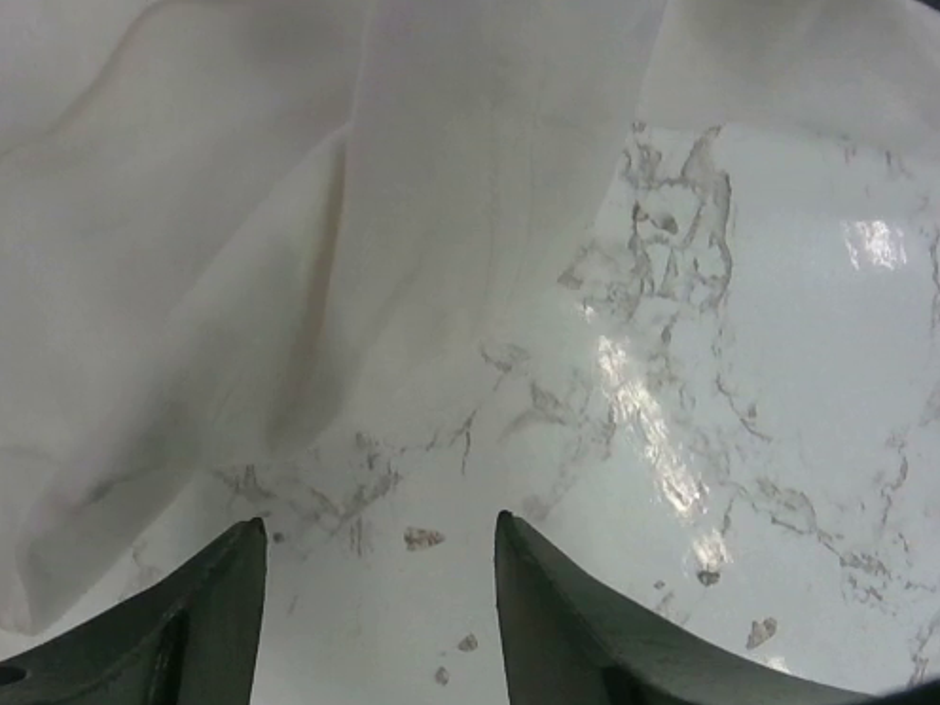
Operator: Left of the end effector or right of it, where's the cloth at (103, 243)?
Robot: Left.
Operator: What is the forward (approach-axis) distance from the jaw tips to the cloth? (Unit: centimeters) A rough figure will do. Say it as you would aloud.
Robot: Seven centimetres.
